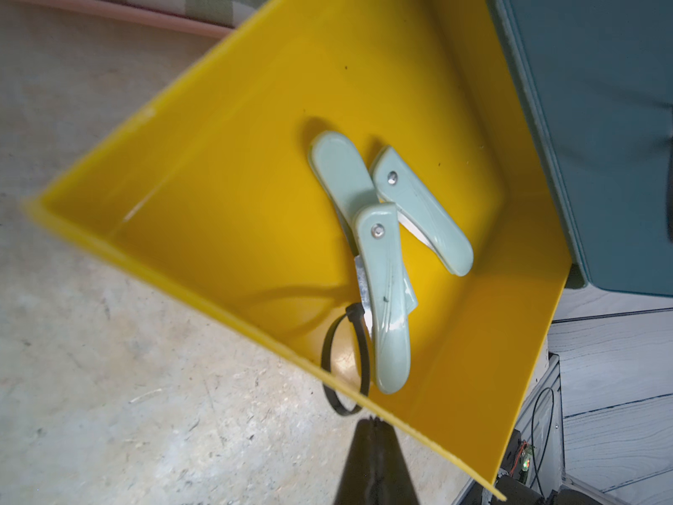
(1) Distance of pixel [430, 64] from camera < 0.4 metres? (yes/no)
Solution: Yes.
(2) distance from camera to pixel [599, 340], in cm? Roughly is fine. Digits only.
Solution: 47
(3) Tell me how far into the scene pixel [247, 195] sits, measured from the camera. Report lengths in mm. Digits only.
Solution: 123
